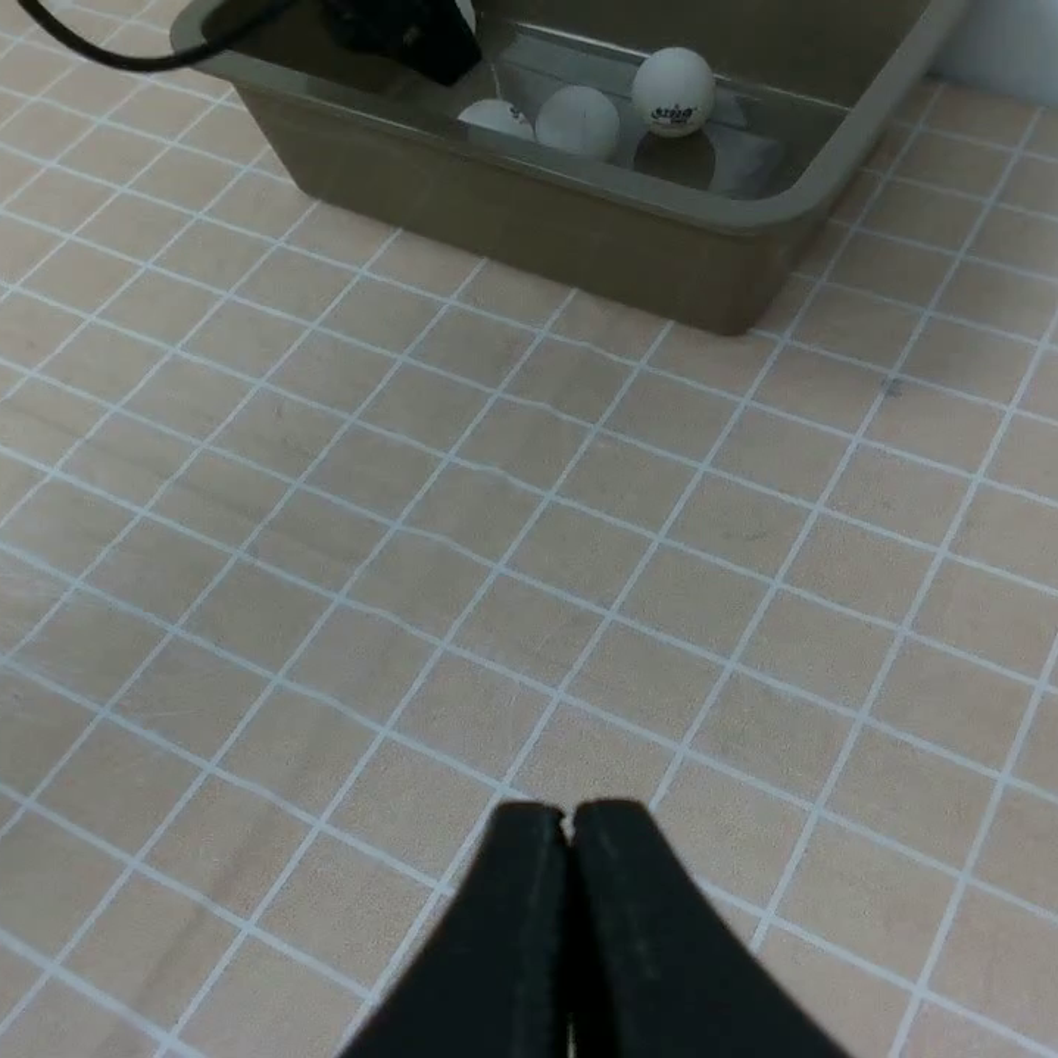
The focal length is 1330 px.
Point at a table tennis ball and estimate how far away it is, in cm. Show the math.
Location: (676, 75)
Opposite edges: (632, 91), (714, 91)
Size in pixels = 714 - 632 = 82 px
True size ≈ 3.8 cm
Distance from the camera = focal length · true size / size in pixels = 1330 · 3.8 / 82 = 61.6 cm
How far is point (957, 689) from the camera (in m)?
0.46
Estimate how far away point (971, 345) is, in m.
0.55
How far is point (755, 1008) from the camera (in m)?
0.08
